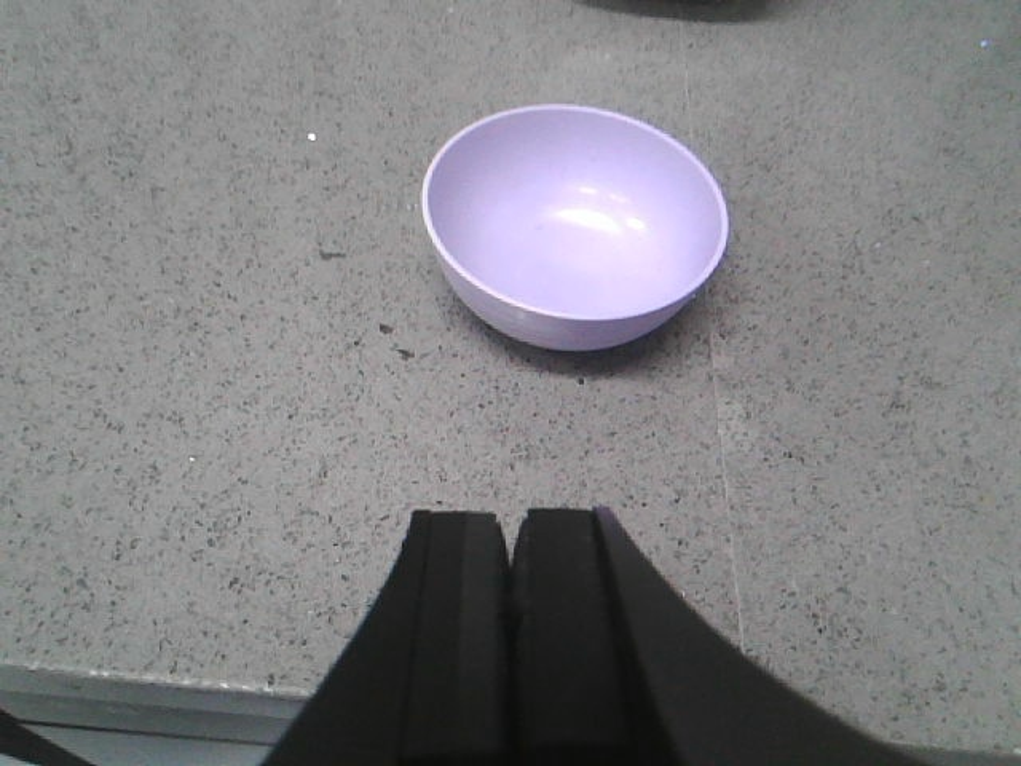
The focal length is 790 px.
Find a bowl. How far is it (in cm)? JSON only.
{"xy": [576, 222], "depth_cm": 39.7}
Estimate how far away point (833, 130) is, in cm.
49.2
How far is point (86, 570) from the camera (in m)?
0.29
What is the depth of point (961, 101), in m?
0.52
